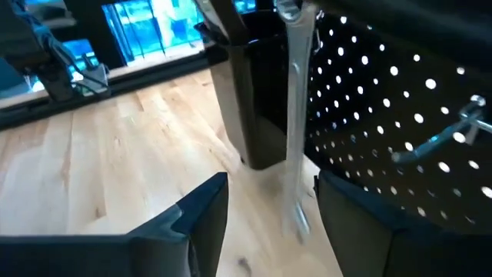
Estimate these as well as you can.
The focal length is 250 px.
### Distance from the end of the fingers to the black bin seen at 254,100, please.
Estimated at 105 millimetres.

